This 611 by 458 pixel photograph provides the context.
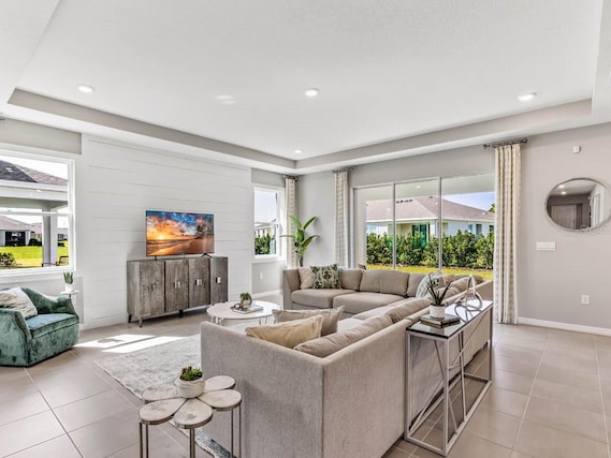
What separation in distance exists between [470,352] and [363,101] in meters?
2.98

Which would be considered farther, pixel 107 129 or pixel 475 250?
pixel 475 250

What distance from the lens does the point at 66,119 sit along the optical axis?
13.1 ft

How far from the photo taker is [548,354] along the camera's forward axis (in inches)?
150

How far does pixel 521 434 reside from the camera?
91.1 inches

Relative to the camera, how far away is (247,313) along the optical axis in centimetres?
379

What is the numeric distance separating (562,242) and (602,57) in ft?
9.13

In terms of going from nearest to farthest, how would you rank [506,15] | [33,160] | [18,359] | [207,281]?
[506,15]
[18,359]
[33,160]
[207,281]

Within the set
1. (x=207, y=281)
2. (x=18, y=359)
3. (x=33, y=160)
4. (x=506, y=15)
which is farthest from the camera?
(x=207, y=281)

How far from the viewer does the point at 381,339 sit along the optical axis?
1.92 metres

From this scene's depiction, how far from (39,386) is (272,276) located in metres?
4.89

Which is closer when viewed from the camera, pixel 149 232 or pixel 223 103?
pixel 223 103

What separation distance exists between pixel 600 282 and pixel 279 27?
5.05m

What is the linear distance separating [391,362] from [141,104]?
394 cm

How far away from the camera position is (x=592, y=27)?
2665 millimetres

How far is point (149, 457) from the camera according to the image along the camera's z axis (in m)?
1.97

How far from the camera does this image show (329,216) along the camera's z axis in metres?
7.35

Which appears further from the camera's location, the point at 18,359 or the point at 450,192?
the point at 450,192

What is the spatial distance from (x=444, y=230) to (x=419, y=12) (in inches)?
164

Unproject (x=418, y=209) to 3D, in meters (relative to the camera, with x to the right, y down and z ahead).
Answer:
(2.07, -0.36, 6.29)

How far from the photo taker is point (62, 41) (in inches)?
104

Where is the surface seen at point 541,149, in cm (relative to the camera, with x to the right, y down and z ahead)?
(337, -113, 494)

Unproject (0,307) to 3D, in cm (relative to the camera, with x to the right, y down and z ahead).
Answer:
(-321, 83, 338)
